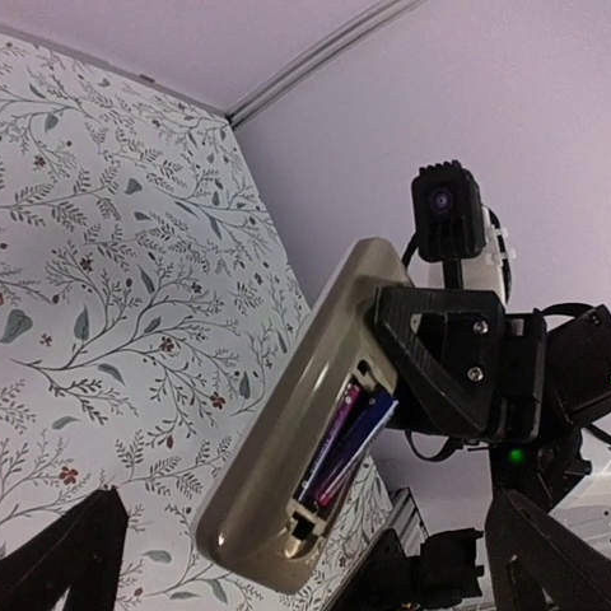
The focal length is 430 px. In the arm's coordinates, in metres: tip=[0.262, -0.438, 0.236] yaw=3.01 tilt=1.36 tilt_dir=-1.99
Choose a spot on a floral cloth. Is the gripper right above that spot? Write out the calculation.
Floral cloth: at (102, 306)
Where the gripper would land: (236, 534)
Offset right in the picture ≈ 0.013 m (measured in the arm's xy plane; from this camera angle, the point appears left of the landing spot)
Offset up in the picture ≈ 0.214 m
Picture right, in the arm's axes = (cos(yaw), sin(yaw)) = (cos(3.01), sin(3.01)) = (-0.991, 0.131)
Picture up, in the arm's axes = (-sin(yaw), cos(yaw)) = (-0.131, -0.991)
Move = offset right · picture right + offset up · picture up = 0.013 · (-0.991, 0.131) + 0.214 · (-0.131, -0.991) = (-0.041, -0.210) m
Target = tip + move = (0.262, -0.438) + (-0.041, -0.210) = (0.221, -0.648) m
Length of the move = √((-0.041)² + (-0.210)²) = 0.214 m
Lined up (within 0.02 m)? 0.214 ≥ 0.02, so no
